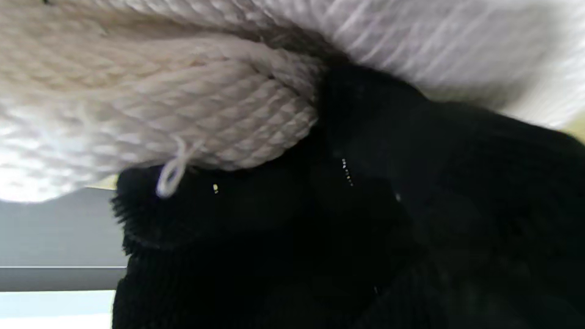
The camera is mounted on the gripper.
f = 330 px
[request] Distance of point (71, 328) from the lens in cm?
[reply] Approx. 40.7 centimetres.
[request] At what distance from the camera does point (22, 247) appear in cm?
[reply] Approx. 40.9 centimetres.
[request] Range to point (16, 229) in cm?
[reply] Approx. 41.2 centimetres.
[request] How far off is point (16, 229) from point (14, 289) in cm?
[reply] Approx. 6.6 centimetres.
[request] I need to know if point (14, 289) is closer than 20 centimetres to the camera. (Y/N)
[reply] N.
[request] Estimate depth: point (75, 251). (in cm)
[reply] Approx. 42.9 centimetres.
[request] Could you estimate how far point (2, 212) is from the camera in cm?
[reply] Approx. 41.4 centimetres.
